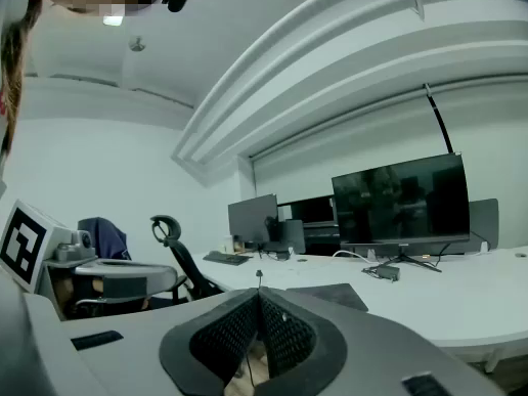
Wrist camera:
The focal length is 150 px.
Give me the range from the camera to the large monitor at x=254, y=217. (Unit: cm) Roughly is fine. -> 123 cm.
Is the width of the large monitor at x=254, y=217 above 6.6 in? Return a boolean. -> True
